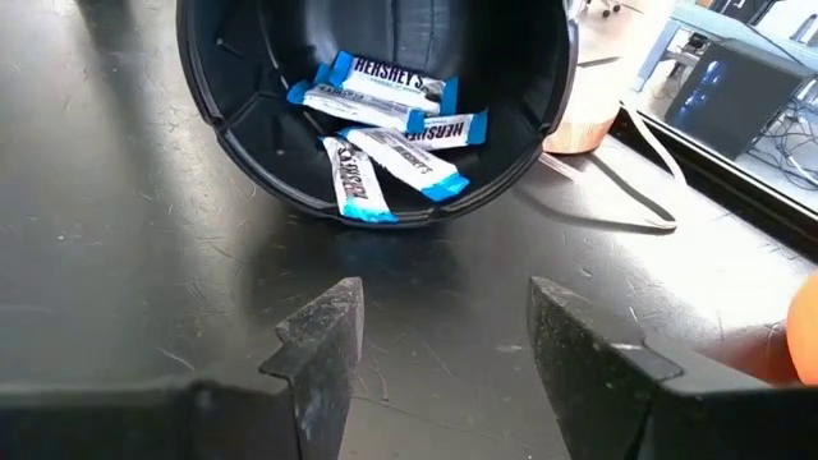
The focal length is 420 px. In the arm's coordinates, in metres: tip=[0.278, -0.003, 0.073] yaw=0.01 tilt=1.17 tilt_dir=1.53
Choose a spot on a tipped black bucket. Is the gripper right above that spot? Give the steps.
Tipped black bucket: at (257, 153)
Going straight down, the gripper lands at: (406, 426)
Error right in the picture ≈ -0.086 m
Error up in the picture ≈ 0.123 m
Picture right, in the arm's axes = (cos(yaw), sin(yaw)) = (cos(0.01), sin(0.01)) = (1.000, 0.010)
Picture up, in the arm's axes = (-sin(yaw), cos(yaw)) = (-0.010, 1.000)
Move = error right * picture right + error up * picture up = -0.086 * (1.000, 0.010) + 0.123 * (-0.010, 1.000) = (-0.087, 0.122) m
Target = tip + move = (0.278, -0.003) + (-0.087, 0.122) = (0.191, 0.119) m
Distance to move = sqrt((-0.087)^2 + 0.122^2) = 0.150 m
Lined up (within 0.02 m)? 0.150 >= 0.02, so no
